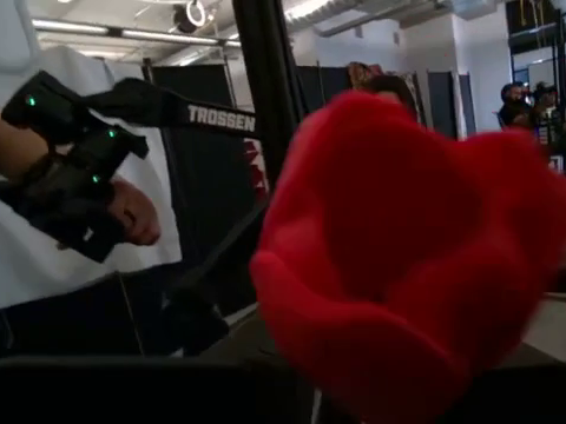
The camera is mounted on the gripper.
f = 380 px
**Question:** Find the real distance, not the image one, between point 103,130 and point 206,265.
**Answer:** Point 103,130 and point 206,265 sit about 21.6cm from each other.

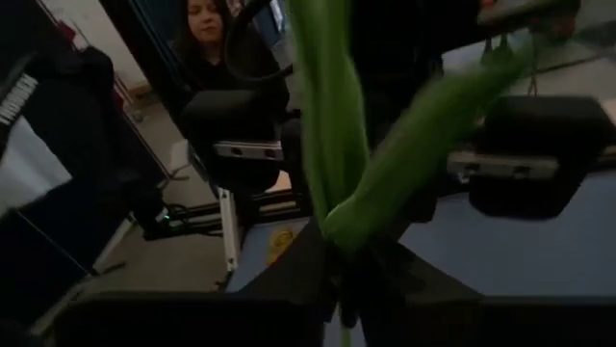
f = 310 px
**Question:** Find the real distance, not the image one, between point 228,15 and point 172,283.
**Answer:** Point 228,15 and point 172,283 sit about 142.9cm from each other.

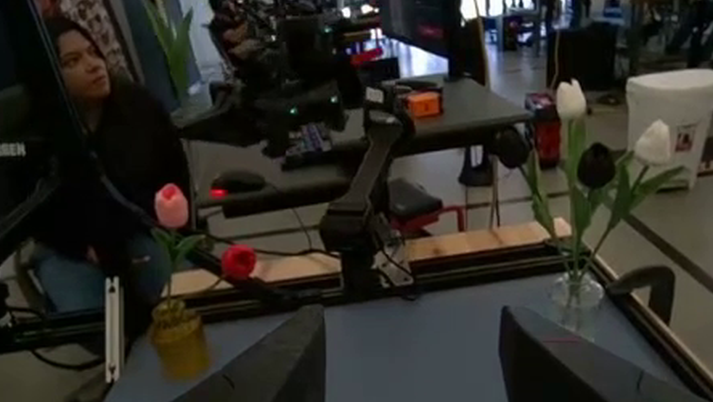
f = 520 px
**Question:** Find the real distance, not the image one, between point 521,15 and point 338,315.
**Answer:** Point 521,15 and point 338,315 sit about 477.7cm from each other.

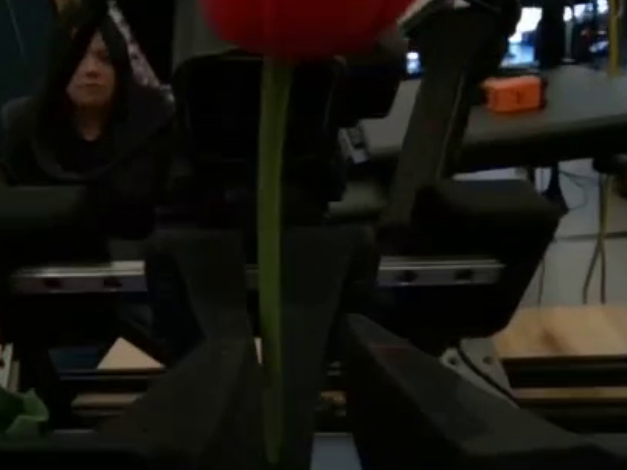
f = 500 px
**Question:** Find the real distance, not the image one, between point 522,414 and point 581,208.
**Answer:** Point 522,414 and point 581,208 sit about 300.7cm from each other.

